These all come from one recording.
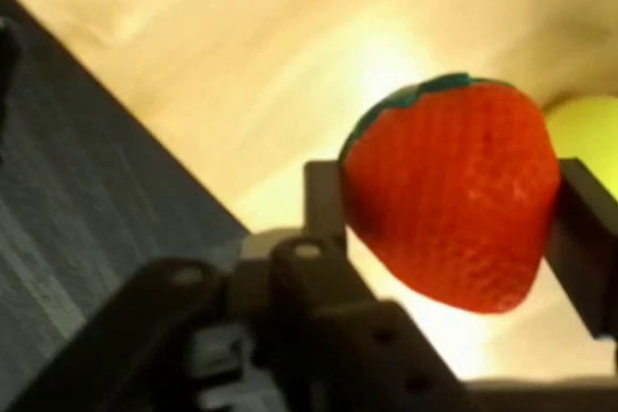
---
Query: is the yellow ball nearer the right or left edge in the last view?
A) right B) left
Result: A
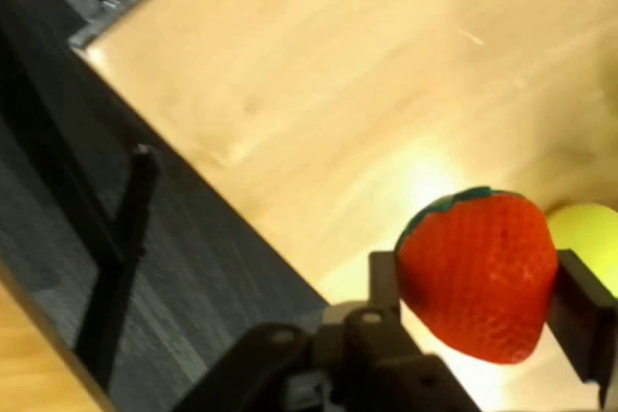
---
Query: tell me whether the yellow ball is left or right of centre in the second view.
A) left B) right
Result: B
